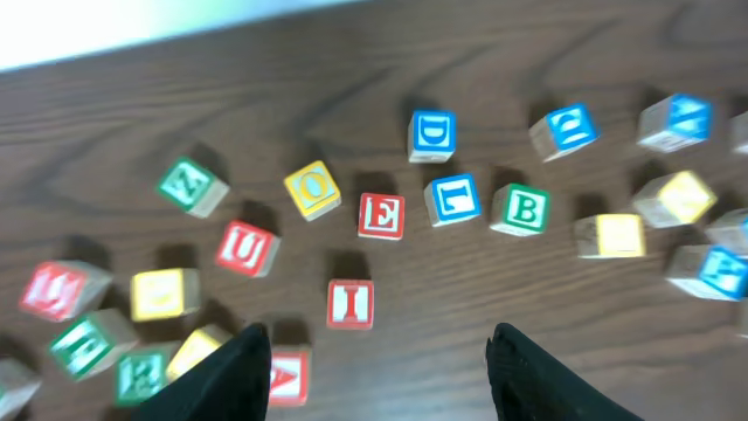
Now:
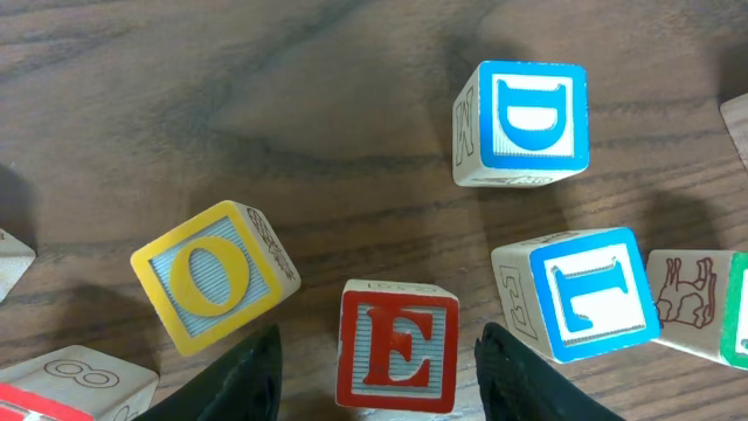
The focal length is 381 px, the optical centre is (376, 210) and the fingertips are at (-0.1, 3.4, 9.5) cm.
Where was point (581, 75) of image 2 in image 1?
[453, 116]
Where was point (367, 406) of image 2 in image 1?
[370, 233]
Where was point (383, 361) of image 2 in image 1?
[376, 218]
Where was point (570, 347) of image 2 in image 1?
[446, 218]
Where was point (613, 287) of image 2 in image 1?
[462, 194]
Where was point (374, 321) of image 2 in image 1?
[372, 204]
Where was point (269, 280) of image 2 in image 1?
[335, 189]
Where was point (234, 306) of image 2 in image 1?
[323, 197]
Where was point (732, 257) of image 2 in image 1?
[510, 185]
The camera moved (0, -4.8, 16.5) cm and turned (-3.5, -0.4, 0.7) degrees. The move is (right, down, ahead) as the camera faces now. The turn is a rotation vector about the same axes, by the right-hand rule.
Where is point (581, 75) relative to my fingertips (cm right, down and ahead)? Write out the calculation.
Match in image 1: (453, 116)
Lens distortion: small
Without the rotation = (453, 116) rotated by (3.5, 0.4, -0.7) degrees = (456, 90)
Shift in x = 456 - 581 = -125 px
Pixels from centre = 456 - 376 = 80 px
Depth = (focal length * move right - pixels from centre * move ahead) / shift = (381 * 0 - 80 * 16.5) / (-125) = (0 - 1320) / (-125) = -1320 / (-125) = 10.6 cm
Right of the camera = (x - centre x) * depth / focal length = (581 - 376) * 10.6 / 381 = 5.7 cm
Down from the camera = (y - centre y) * depth / focal length = (75 - 210) * 10.6 / 381 = -3.8 cm
Offset = (right, down, depth) - fingertips = (5.7, -3.8, 10.6) - (-0.1, 3.4, 9.5) = (5.8, -7.2, 1.1) cm
Between the fingers? no
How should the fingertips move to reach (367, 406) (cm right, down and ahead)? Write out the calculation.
Match in image 1: (370, 233)
Lens distortion: small
Without the rotation = (370, 233) rotated by (3.5, 0.4, -0.7) degrees = (373, 210)
Shift in y = 210 - 406 = -196 px
Pixels from centre = 210 - 210 = 0 px
Depth = (focal length * move down - pixels from centre * move ahead) / shift = (381 * (-4.8) - 0 * 16.5) / (-196) = (-1828.8 - 0) / (-196) = -1828.8 / (-196) = 9.3 cm
Right of the camera = (x - centre x) * depth / focal length = (367 - 376) * 9.3 / 381 = -0.2 cm
Down from the camera = (y - centre y) * depth / focal length = (406 - 210) * 9.3 / 381 = 4.8 cm
Offset = (right, down, depth) - fingertips = (-0.2, 4.8, 9.3) - (-0.1, 3.4, 9.5) = (-0.1, 1.4, -0.2) cm
Between the fingers? maybe
